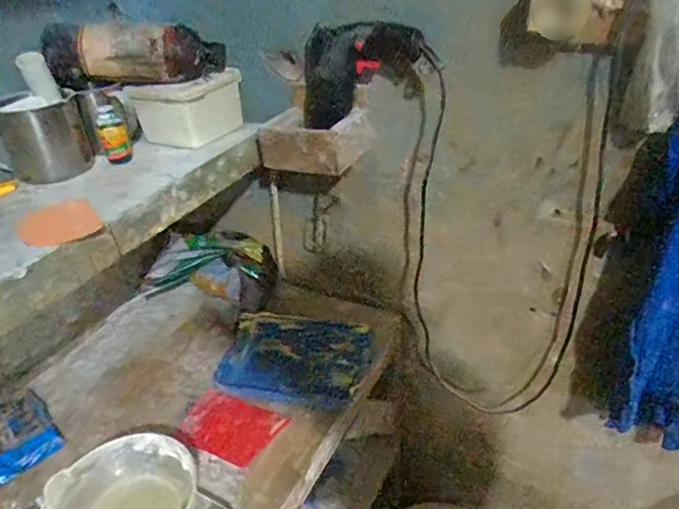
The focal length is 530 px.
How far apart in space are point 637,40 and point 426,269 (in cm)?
45.5

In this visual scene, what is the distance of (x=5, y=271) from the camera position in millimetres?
741

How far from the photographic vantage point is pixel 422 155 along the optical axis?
2.681 feet

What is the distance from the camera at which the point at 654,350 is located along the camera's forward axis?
0.80 m

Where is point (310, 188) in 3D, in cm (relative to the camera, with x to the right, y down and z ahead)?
(-5.1, -11.9, 94.0)

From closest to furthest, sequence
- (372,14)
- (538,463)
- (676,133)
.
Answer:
(676,133) < (372,14) < (538,463)

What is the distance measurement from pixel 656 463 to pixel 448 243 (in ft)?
1.73

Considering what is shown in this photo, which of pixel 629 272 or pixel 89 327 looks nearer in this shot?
pixel 629 272

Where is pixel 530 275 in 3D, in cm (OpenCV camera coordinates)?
(29.9, 3.3, 82.6)

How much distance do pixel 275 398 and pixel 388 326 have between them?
0.940 feet

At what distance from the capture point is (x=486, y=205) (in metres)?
0.79

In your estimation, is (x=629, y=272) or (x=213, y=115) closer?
(x=629, y=272)

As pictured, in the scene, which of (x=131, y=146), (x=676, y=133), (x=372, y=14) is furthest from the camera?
(x=131, y=146)

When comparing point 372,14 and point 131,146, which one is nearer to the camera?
point 372,14

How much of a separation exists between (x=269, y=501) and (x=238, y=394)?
178 millimetres

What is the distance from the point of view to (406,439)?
1.07 metres

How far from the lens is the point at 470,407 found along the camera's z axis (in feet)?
3.33

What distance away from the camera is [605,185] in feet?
2.30

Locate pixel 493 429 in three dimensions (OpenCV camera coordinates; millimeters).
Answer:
(298, 338, 1019)

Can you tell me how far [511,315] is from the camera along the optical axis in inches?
35.09

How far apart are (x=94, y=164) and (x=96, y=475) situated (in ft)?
1.45

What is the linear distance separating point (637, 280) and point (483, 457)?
1.599ft

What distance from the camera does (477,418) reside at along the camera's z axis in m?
1.02
